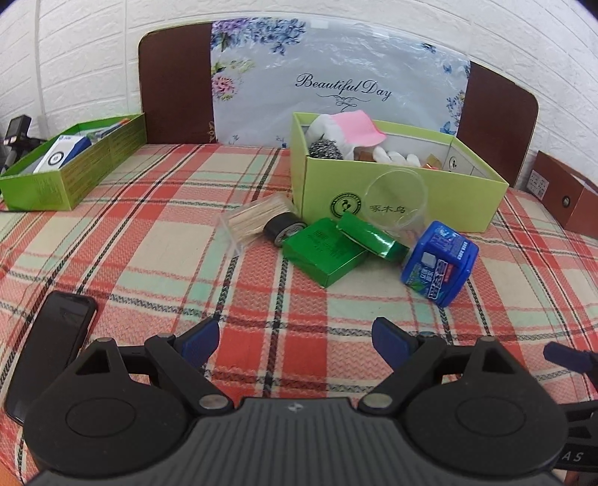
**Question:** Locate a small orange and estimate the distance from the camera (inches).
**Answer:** small orange not visible

**Question:** At which pixel can you see the black tape roll, and how far away, in inches?
**Answer:** (283, 230), 10.7 inches

**Question:** Is a flat green tray visible? Answer yes or no.
**Answer:** yes

